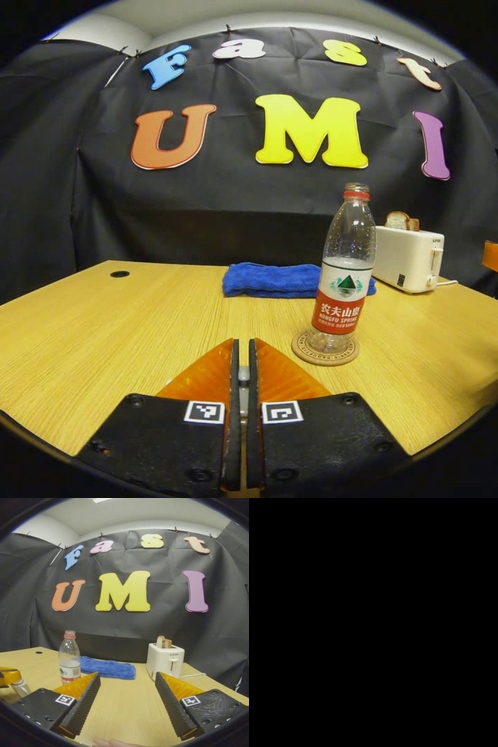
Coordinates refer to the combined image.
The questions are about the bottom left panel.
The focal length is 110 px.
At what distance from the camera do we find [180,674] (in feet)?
1.240

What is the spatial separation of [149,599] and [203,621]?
0.355 meters

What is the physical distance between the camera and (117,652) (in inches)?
26.75

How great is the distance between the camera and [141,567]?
2.258 feet

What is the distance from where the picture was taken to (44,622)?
0.906m

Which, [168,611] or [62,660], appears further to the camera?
[168,611]

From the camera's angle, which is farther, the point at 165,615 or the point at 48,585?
the point at 48,585

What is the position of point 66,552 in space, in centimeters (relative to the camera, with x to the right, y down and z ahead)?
(-77.3, -103.5, 101.8)

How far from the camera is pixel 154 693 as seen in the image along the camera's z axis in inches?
11.85

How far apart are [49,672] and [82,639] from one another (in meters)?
0.387

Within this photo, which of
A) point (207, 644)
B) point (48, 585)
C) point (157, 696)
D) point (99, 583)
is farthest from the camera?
point (48, 585)

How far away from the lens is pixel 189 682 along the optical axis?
0.345 m

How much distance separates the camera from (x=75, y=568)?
35.04 inches

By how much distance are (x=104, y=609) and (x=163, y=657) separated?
506 mm

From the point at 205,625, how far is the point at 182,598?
0.229 metres

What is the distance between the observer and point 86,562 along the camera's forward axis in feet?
2.803

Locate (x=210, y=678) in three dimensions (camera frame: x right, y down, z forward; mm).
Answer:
(389, 291, 326)
